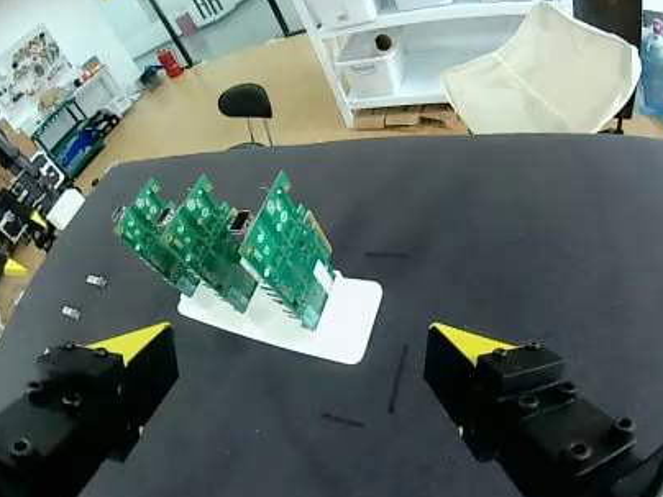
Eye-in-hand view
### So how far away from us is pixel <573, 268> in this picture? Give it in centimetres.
24.9 cm

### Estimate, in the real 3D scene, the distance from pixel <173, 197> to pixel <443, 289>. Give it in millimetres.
459 mm

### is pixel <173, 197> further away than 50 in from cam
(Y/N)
N

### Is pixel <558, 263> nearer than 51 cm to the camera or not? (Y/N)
Y

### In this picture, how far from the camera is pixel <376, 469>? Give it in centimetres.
21.9 cm

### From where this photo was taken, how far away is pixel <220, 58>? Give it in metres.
3.417 m

